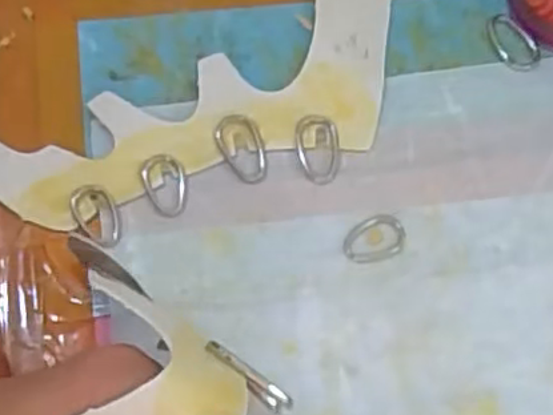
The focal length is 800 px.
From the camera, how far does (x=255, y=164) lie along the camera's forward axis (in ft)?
1.247

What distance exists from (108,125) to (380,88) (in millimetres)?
132

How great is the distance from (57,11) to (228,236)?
0.151m

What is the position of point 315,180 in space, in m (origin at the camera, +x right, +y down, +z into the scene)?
(0.018, -0.013, 0.380)

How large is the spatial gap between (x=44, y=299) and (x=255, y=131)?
0.126 m

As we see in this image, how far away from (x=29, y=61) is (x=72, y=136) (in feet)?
0.169

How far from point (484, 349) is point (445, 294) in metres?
0.028

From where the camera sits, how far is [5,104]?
38.0cm

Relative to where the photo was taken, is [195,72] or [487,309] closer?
[487,309]

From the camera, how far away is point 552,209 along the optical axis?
382 millimetres

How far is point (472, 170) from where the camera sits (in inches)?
15.29

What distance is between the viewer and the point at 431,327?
1.163 ft

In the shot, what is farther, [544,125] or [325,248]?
[544,125]

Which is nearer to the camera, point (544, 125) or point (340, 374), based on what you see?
point (340, 374)

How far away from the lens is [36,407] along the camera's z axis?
230 mm

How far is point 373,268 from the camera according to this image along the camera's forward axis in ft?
1.193

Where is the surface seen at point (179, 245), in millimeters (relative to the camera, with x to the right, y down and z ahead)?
(-44, 17, 361)

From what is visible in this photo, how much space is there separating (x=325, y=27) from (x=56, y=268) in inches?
7.11

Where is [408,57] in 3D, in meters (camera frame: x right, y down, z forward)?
(0.066, -0.075, 0.408)

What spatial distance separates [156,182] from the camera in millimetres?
371

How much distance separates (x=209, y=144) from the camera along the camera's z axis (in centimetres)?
37.9
